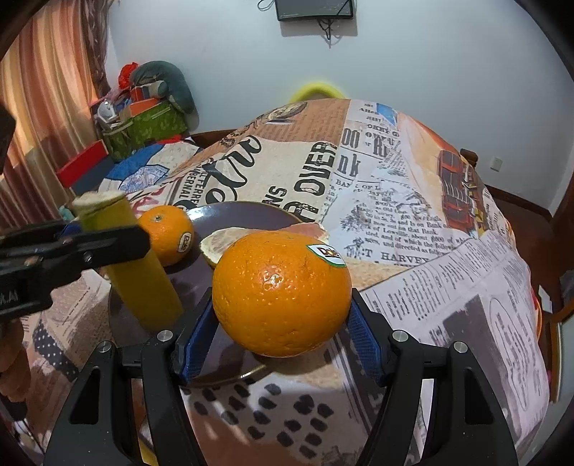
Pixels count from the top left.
[request] Quick one: depth of point (116, 320)?
[reply] 138 millimetres
[request] Quick one: depth of point (281, 75)?
[reply] 1047 millimetres
[request] Estimate how far from the lens point (219, 115) is.
[reply] 1356 millimetres
[request] Depth estimate for point (305, 386), please.
[reply] 115 millimetres
